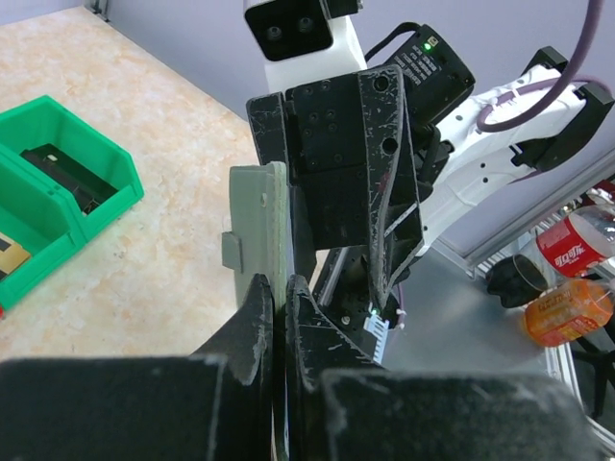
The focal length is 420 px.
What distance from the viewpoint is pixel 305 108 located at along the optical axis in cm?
23.4

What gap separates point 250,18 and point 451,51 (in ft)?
0.464

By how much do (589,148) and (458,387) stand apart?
3.003 ft

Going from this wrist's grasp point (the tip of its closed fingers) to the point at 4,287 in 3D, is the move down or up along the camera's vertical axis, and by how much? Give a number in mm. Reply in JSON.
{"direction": "down", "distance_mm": 39}

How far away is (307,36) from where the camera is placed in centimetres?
22.9

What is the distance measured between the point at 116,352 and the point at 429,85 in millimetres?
428

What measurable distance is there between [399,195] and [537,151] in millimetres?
343

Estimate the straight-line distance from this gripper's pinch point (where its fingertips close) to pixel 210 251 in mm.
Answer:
498

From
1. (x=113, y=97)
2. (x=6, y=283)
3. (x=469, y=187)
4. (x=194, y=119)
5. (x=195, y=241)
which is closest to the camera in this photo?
(x=6, y=283)

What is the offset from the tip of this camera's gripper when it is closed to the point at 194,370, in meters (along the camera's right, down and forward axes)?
(0.000, -0.008, -0.116)

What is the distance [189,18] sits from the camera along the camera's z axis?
33.98 inches

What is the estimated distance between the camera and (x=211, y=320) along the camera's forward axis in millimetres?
557

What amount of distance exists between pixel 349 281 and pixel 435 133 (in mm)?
413

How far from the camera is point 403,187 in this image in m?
0.234

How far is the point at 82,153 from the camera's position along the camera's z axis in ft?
1.852

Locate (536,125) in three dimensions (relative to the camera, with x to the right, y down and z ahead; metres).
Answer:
(0.233, -0.107, 0.436)

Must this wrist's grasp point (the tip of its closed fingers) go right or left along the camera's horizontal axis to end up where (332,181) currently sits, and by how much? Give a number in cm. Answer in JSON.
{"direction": "right", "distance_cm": 2.3}

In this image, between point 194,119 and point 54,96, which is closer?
point 54,96

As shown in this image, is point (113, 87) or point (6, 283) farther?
point (113, 87)

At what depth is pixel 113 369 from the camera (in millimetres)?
32

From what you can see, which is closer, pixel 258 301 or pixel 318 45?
pixel 258 301

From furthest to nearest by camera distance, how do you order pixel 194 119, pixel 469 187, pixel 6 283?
pixel 194 119 > pixel 469 187 > pixel 6 283

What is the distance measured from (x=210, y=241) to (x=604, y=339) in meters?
2.779

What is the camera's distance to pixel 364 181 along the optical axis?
23.9 centimetres

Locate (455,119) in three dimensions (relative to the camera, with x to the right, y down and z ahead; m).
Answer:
(0.137, -0.103, 0.395)

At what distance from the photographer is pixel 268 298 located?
0.116 meters

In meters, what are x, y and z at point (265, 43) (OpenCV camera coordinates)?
(-0.024, -0.106, 0.233)
